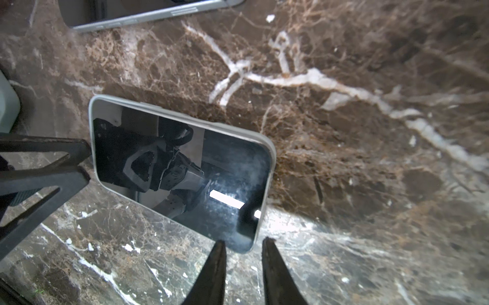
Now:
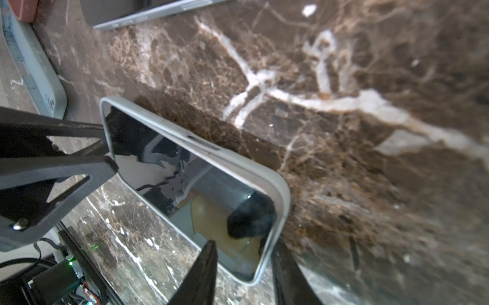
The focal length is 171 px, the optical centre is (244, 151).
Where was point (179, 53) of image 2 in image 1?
[167, 51]
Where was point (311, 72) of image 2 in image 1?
[275, 59]
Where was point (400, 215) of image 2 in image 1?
[342, 151]
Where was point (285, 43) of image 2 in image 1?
[255, 40]
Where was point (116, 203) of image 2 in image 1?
[84, 215]
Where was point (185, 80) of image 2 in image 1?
[172, 73]
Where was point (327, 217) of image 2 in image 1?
[297, 166]
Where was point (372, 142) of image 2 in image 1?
[319, 103]
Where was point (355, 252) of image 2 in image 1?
[318, 188]
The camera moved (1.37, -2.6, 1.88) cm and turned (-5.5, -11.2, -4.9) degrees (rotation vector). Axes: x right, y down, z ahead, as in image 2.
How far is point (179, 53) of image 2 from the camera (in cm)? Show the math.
Same point in image 1: (167, 51)
Lens distortion: small, but non-square pixels can throw off triangulation
Depth: about 9.9 cm
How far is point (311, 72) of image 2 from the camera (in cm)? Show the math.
Same point in image 1: (275, 59)
Lens distortion: small, but non-square pixels can throw off triangulation
Depth: about 6.8 cm
